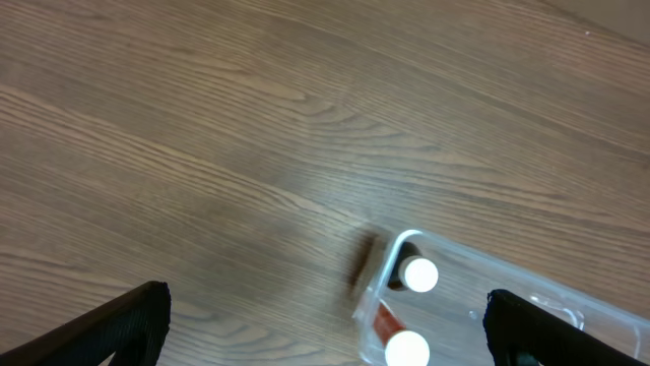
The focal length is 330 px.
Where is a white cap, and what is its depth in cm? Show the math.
Position in the image: (407, 346)
Endpoints: (385, 348), (429, 348)
Span in the image = 429 - 385 = 44 px
True span ≈ 3.6 cm
Distance from the camera = focal length * true span / span in the image = 330 * 3.6 / 44 = 27.0 cm
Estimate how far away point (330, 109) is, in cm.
41.7
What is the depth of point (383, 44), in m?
0.434
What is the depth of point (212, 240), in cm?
38.6
